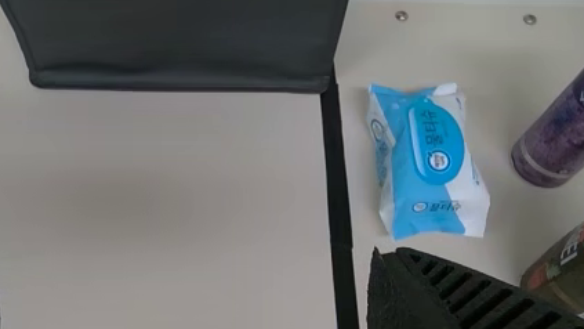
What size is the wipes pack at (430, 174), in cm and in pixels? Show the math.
Real size: about 13.1 cm
Edge pixels: (419, 89), (438, 231)
Apparent size = sqrt((438 - 419)^2 + (231 - 89)^2) = 143 px
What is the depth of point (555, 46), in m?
0.574
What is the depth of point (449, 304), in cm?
9.3
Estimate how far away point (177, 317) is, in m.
0.445
